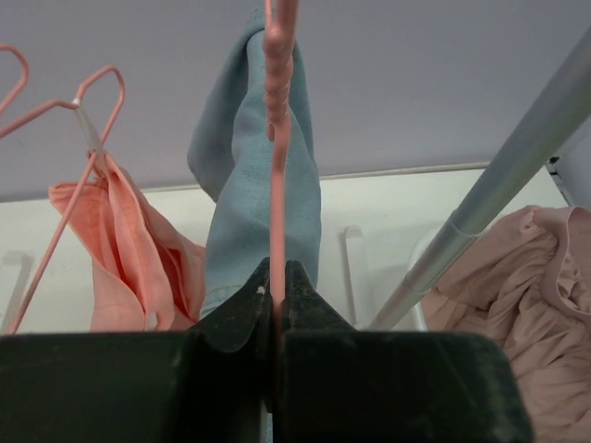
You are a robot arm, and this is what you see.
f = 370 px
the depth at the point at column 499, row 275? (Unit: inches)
17.6 inches.
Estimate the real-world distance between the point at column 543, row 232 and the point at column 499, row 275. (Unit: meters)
0.072 meters.
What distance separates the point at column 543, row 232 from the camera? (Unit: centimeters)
40.9 centimeters.
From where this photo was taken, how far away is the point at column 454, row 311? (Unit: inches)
20.7 inches.
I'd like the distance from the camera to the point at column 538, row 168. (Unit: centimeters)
16.6 centimeters.
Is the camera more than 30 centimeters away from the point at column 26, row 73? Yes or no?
Yes.
